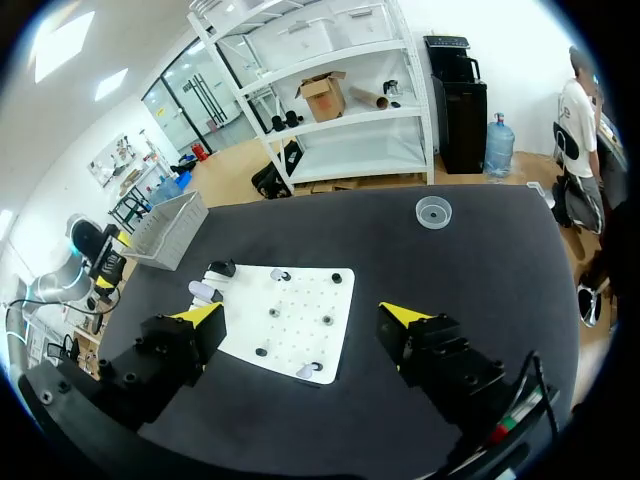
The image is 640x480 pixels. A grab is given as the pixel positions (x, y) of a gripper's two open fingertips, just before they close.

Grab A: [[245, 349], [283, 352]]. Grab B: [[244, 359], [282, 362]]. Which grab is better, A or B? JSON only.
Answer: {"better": "A", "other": "slips"}

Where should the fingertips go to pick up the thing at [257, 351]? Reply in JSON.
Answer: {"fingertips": [[263, 342], [263, 363]]}

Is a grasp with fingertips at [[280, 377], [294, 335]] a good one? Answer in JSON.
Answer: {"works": false, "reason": "misses"}

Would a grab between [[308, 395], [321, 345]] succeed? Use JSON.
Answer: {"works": true}

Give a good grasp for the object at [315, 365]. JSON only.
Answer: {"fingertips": [[305, 386], [318, 354]]}

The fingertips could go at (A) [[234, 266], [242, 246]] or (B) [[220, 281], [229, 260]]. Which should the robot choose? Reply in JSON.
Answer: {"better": "B", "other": "finger_hits_object"}

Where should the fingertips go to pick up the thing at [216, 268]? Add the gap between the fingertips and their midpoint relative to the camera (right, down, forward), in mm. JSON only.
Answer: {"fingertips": [[219, 284], [233, 257]], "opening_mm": 61, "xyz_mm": [-151, 70, 373]}

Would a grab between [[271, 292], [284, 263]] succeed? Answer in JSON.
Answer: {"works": true}

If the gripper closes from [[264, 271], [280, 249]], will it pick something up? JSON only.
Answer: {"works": false, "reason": "misses"}

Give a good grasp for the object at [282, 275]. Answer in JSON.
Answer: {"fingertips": [[274, 288], [286, 267]]}

